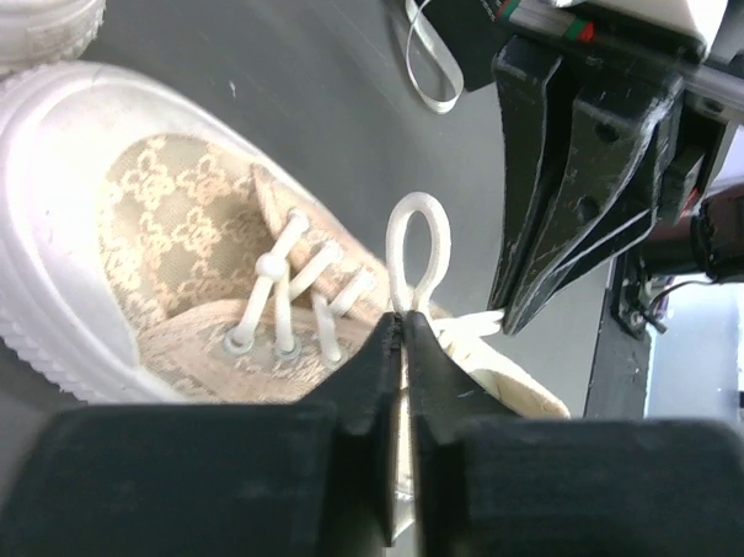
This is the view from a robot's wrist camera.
- With a tolerance of 2 inches, is the gripper pointed at the shoe located at 51,4? Write 1 for yes and 0 for no.
- 0
- distance from camera to the shoe located at 51,4?
- Around 5.1 inches.
